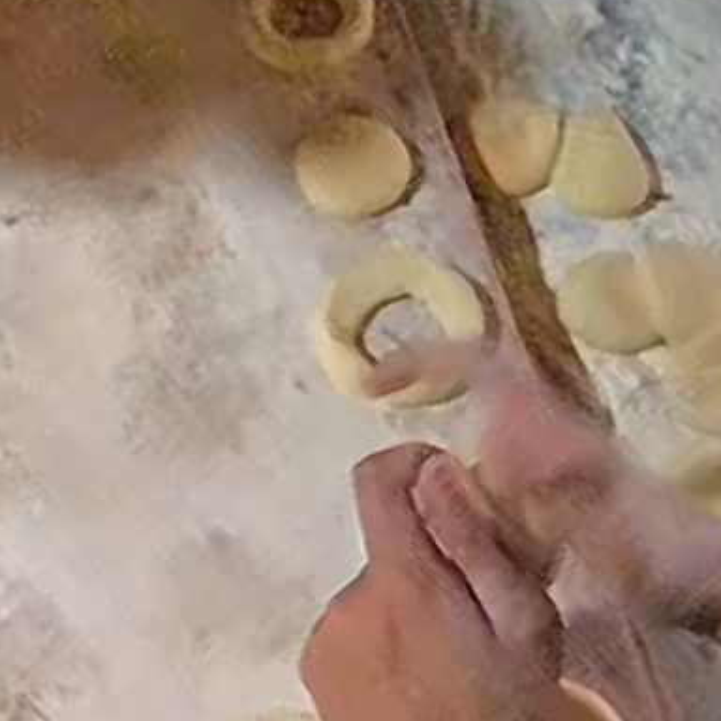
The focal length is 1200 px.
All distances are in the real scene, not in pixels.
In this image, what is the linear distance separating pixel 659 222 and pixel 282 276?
217 mm

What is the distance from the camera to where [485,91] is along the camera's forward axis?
70.1 centimetres

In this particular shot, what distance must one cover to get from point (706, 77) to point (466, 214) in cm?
18.9

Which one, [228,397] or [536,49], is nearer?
[228,397]

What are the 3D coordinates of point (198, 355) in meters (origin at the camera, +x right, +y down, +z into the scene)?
(-0.081, -0.002, 0.602)

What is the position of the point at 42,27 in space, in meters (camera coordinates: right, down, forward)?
(-0.184, -0.193, 0.688)

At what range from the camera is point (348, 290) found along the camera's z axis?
60.7 cm

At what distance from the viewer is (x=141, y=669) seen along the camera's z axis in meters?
0.54

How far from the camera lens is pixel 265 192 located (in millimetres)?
636

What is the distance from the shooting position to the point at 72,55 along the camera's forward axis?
68.2 cm

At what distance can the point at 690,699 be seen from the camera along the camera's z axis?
1.767 ft

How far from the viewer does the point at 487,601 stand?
402mm

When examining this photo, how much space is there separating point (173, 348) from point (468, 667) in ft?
0.88

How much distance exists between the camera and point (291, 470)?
0.57 meters

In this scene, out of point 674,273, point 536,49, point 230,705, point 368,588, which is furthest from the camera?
point 536,49

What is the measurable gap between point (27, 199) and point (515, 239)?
26.6cm

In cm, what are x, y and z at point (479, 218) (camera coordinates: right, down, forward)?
(6.5, -7.7, 65.0)

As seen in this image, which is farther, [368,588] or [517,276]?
[517,276]

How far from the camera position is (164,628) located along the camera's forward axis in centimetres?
54.1

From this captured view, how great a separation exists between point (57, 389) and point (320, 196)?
168mm

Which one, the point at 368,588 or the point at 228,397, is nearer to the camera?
the point at 368,588

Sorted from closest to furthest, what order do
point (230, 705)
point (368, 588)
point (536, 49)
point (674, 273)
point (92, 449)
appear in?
point (368, 588) < point (230, 705) < point (92, 449) < point (674, 273) < point (536, 49)

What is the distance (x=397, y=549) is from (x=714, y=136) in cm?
40.1
